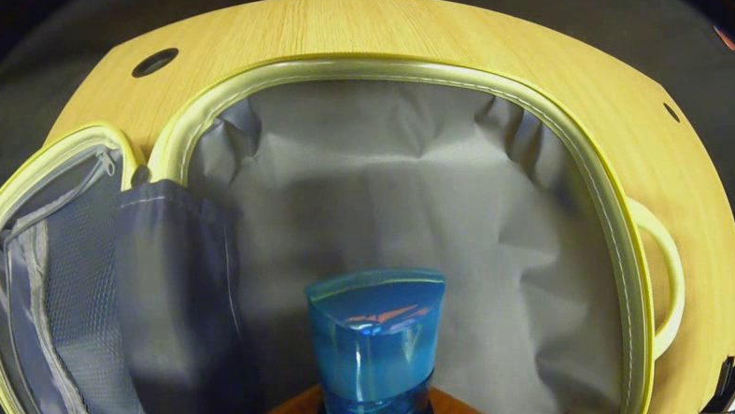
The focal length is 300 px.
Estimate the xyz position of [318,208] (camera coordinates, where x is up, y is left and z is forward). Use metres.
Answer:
(-0.001, 0.027, 0.165)

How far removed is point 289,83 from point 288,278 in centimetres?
11.6

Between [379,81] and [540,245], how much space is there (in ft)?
0.461

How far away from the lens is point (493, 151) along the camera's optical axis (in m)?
0.177

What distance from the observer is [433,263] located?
0.161m

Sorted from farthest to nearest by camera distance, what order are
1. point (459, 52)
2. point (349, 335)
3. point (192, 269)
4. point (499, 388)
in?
point (459, 52)
point (499, 388)
point (192, 269)
point (349, 335)

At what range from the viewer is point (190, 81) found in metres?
0.211

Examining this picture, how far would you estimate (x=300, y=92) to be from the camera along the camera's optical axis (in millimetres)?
147

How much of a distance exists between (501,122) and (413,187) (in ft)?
0.237

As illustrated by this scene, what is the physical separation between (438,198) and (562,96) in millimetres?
242

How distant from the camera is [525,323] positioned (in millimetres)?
151

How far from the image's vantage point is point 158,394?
6.7 cm

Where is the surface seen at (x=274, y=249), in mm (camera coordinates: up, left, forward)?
(-24, 50, 153)

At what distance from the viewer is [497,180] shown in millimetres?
177

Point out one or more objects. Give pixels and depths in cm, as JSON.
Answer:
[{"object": "translucent blue bottle", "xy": [374, 360], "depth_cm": 7.6}]

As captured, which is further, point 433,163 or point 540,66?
point 540,66

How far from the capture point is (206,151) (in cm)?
13.7

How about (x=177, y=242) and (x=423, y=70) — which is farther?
(x=423, y=70)
